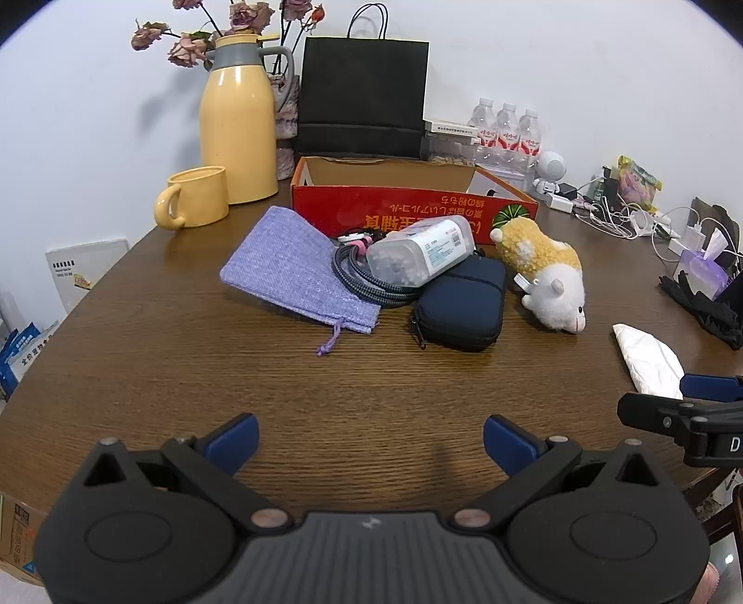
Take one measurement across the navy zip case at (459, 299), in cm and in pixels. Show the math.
Actual size ≈ 7.2 cm
Opposite edges: (421, 294), (504, 307)
Size in pixels = √((504 − 421)² + (307 − 294)²) = 84 px
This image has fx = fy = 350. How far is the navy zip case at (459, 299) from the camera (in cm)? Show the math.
Depth = focal length × actual size ÷ size in pixels = 350 × 7.2 ÷ 84 = 30.0 cm
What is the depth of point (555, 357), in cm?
26.8
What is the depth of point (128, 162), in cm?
67.8
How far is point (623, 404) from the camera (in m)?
0.157
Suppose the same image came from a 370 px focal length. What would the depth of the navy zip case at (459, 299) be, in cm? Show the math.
Depth = focal length × actual size ÷ size in pixels = 370 × 7.2 ÷ 84 = 31.7 cm
